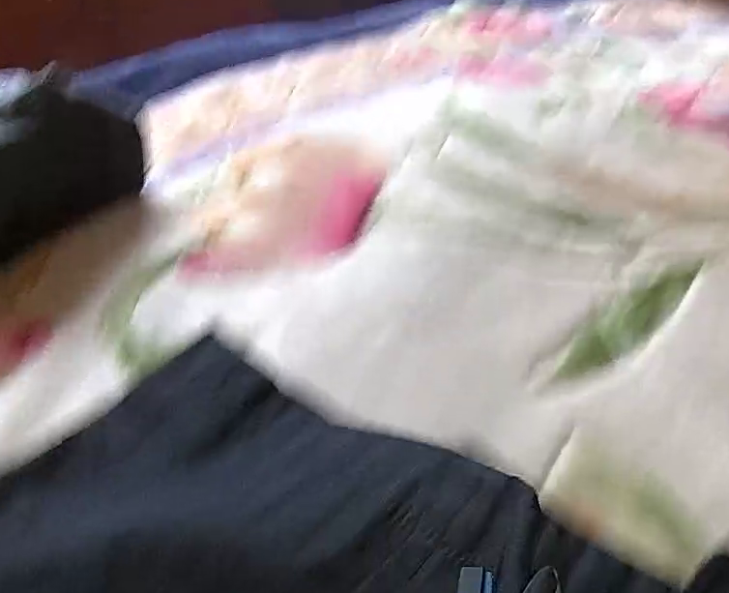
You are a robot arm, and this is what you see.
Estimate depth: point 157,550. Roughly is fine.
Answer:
Estimated at 18 cm.
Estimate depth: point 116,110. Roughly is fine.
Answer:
Estimated at 37 cm.
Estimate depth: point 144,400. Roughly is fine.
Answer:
Estimated at 24 cm.
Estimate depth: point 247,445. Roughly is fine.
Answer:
Estimated at 22 cm.
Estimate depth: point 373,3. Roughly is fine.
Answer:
Estimated at 128 cm.
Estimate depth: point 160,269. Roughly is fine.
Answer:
Estimated at 33 cm.
